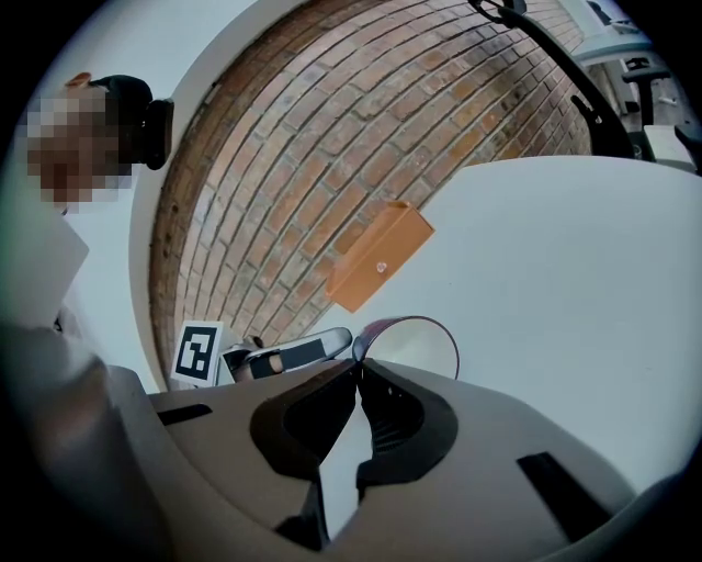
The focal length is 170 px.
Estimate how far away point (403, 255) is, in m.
0.303
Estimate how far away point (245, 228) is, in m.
0.401
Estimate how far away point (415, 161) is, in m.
0.348
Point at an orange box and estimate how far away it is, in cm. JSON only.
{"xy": [398, 233], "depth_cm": 28.6}
